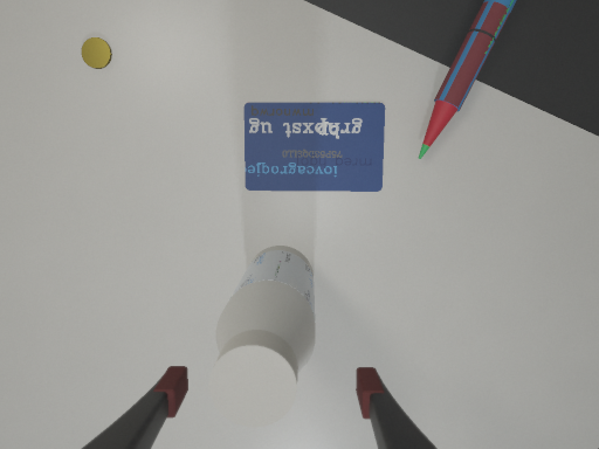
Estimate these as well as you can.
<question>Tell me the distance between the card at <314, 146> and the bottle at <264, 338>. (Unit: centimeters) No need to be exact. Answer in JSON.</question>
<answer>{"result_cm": 14}</answer>
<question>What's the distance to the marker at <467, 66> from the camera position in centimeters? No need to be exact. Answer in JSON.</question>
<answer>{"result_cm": 23}</answer>
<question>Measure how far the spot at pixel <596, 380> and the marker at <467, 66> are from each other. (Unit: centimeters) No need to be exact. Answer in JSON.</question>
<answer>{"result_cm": 22}</answer>
